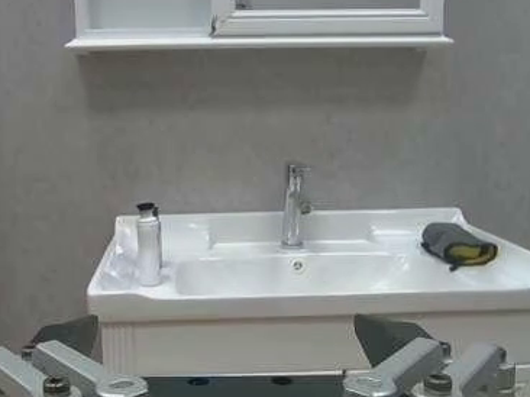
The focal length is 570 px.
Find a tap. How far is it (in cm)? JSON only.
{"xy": [297, 203], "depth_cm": 123.2}
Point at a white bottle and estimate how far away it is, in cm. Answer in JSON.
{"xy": [148, 220], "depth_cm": 99.1}
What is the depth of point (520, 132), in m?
1.310
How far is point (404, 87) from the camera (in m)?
1.284
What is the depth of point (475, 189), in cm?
132.9
